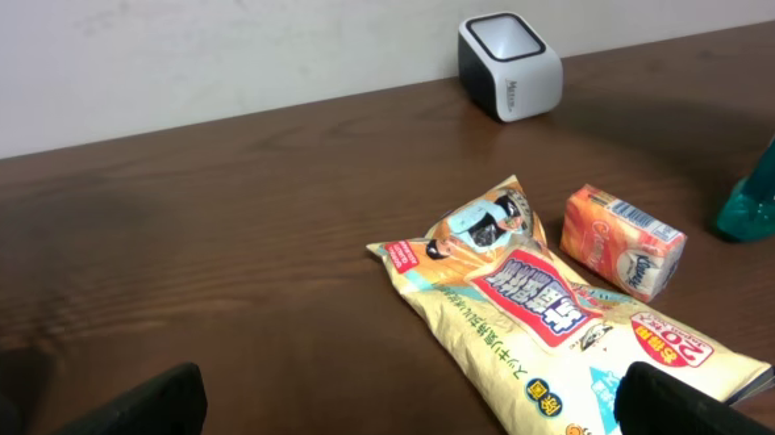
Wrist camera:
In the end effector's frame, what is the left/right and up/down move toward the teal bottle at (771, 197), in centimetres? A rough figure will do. The gripper should go 26 centimetres right and 3 centimetres down.
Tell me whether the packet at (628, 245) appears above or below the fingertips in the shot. The packet at (628, 245) appears above the fingertips in the shot.
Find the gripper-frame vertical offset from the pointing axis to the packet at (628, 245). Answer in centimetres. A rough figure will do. The up/down move of the end effector in its own frame that lines it up with the packet at (628, 245) is 5 centimetres down.
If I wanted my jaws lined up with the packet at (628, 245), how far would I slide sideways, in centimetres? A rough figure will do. Approximately 14 centimetres right.
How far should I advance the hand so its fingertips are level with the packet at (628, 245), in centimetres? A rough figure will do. 17 centimetres more.
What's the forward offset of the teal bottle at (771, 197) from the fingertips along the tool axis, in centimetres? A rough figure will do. 21 centimetres from the fingertips.
